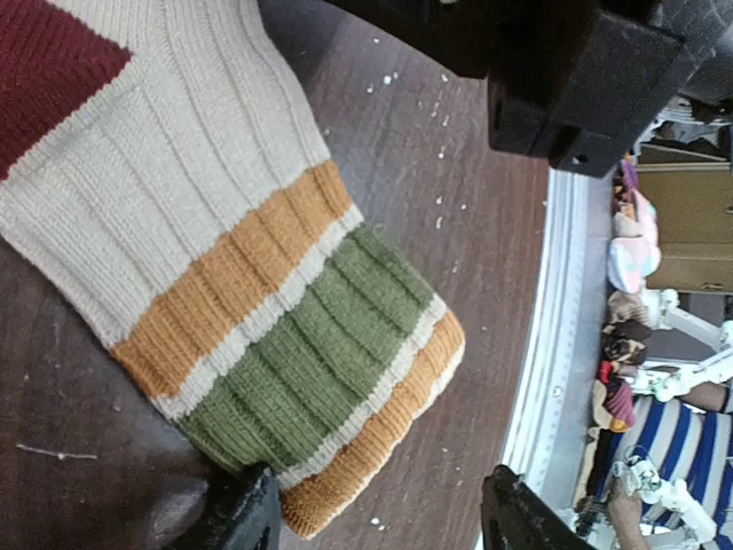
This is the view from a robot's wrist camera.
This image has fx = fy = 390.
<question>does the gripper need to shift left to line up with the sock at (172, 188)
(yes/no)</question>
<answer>yes</answer>
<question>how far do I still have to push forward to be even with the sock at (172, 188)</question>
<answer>10 millimetres</answer>
